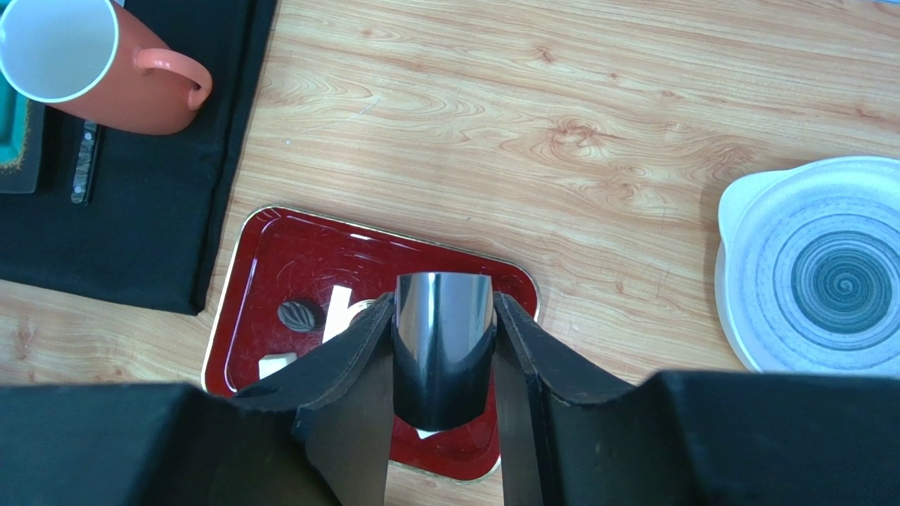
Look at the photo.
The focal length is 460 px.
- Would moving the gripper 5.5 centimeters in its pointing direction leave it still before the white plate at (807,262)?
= yes
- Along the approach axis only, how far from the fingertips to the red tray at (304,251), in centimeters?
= 15.1
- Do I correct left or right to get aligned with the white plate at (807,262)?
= right
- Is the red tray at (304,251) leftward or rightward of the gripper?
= left
